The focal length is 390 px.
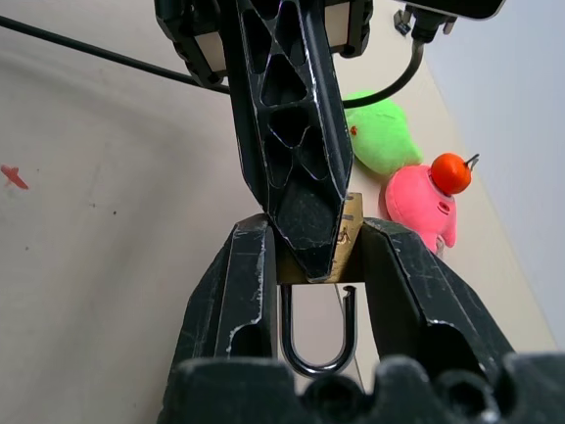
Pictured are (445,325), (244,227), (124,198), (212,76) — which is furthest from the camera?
(124,198)

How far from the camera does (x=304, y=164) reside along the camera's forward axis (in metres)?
0.10

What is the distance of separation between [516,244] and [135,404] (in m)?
0.54

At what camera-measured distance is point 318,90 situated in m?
0.10

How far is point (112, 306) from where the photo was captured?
0.652 ft

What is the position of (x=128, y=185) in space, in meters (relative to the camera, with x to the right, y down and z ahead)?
(-0.092, -0.016, 0.232)

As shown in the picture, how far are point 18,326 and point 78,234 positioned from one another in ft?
0.17

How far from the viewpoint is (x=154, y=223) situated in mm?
233

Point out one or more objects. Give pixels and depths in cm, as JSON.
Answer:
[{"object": "brass padlock", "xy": [344, 240], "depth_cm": 10.3}]

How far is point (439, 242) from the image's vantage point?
0.41 metres

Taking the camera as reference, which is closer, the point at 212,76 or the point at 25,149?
the point at 212,76

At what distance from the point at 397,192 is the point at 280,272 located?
310 millimetres

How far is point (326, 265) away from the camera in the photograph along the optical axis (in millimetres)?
98

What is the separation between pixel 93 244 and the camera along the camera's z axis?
205 millimetres

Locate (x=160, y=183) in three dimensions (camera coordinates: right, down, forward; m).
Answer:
(-0.078, -0.018, 0.247)

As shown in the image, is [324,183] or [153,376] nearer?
[324,183]

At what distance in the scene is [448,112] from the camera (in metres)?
0.63

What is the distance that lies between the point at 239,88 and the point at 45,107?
16.9 centimetres
